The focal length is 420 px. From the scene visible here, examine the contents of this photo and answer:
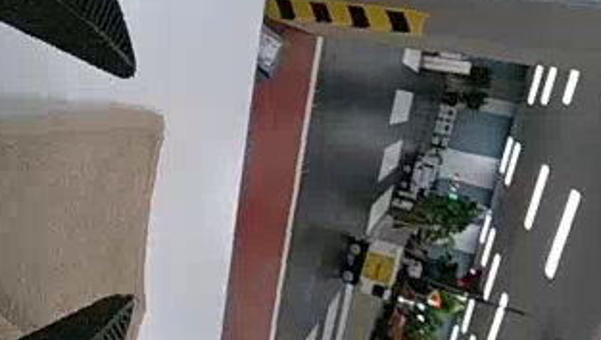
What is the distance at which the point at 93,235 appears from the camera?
35.0cm

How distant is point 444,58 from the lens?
858.6cm

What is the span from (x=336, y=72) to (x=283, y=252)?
5.237ft

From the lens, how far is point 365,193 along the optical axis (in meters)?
6.00

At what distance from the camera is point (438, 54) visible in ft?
28.20

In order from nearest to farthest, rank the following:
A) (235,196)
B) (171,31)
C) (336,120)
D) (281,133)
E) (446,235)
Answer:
(171,31), (235,196), (281,133), (336,120), (446,235)

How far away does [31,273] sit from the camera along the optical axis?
30.5cm

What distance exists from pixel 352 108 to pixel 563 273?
3.53 meters

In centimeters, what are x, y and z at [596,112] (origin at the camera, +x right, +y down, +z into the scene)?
(402.8, -78.4, 563.2)

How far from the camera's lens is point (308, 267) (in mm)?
4148

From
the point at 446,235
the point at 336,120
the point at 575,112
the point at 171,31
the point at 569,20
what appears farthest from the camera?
the point at 446,235

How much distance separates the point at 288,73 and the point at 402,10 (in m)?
0.99

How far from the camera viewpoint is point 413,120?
8.94 meters

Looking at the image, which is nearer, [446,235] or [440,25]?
[440,25]

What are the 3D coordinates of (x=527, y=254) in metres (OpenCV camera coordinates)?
(4.092, 1.529, 7.408)

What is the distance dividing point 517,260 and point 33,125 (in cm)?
903.5

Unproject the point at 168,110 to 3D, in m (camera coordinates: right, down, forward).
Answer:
(-0.131, -0.059, 0.415)

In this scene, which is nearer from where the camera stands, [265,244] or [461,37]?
[461,37]

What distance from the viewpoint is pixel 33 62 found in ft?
0.94

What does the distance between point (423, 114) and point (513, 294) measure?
4724mm

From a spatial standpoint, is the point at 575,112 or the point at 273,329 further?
the point at 575,112

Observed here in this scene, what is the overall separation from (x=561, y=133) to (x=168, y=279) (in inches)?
327.83

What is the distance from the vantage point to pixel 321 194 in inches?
157.65
